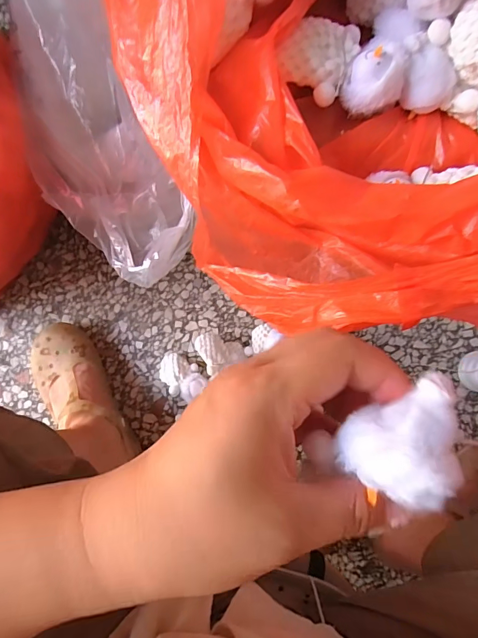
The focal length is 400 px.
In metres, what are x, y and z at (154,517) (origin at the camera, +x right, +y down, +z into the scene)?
(-0.026, 0.061, 0.124)

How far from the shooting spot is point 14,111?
420 millimetres

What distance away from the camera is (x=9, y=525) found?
133 millimetres

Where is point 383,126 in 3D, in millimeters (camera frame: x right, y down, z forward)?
(93, -124, 260)

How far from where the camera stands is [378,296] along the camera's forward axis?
17.9 cm

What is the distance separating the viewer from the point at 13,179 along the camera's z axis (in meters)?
0.415

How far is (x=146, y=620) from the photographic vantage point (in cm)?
26.2

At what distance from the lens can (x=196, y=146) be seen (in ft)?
0.729

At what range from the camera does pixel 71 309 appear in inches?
23.64

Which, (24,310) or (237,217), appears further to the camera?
(24,310)

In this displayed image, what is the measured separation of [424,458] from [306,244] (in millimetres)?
152

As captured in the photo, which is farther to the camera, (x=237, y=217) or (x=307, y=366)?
(x=237, y=217)

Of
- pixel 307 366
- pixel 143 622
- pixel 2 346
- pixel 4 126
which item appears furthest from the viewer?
pixel 2 346

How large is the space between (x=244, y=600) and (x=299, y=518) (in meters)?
0.227

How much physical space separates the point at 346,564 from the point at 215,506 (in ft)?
1.838

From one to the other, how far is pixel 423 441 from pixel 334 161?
0.640ft

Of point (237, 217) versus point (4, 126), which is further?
point (4, 126)

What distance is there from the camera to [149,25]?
0.217 meters

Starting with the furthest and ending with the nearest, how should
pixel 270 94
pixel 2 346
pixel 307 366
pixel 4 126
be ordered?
pixel 2 346 > pixel 4 126 > pixel 270 94 > pixel 307 366

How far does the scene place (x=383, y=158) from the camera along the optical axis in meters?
0.263

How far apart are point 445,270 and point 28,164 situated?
426 mm

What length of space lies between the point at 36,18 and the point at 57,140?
115 mm

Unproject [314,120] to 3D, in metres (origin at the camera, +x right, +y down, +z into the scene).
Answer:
(0.049, -0.130, 0.263)
